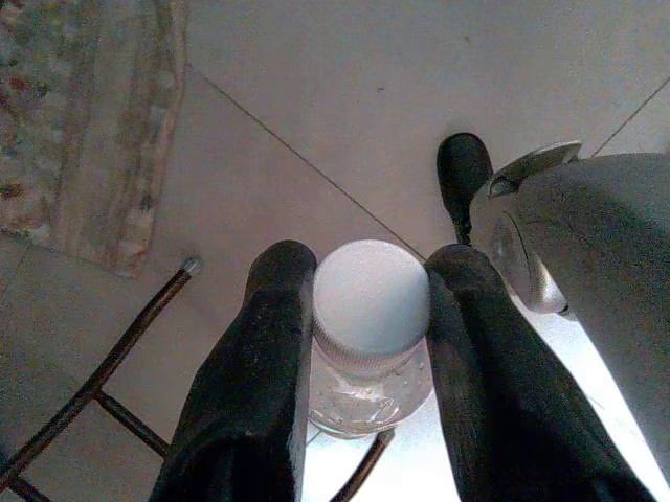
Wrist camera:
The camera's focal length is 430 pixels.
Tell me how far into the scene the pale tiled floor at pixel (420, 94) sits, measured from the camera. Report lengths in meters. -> 0.591 m
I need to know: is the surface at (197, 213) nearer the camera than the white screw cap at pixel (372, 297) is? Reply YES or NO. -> NO
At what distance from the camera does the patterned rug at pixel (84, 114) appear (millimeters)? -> 656 mm
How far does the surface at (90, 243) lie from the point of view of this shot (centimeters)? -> 71.0 cm
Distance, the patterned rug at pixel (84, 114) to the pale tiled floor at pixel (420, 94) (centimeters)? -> 51.1 cm
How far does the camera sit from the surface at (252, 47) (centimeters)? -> 60.6 cm
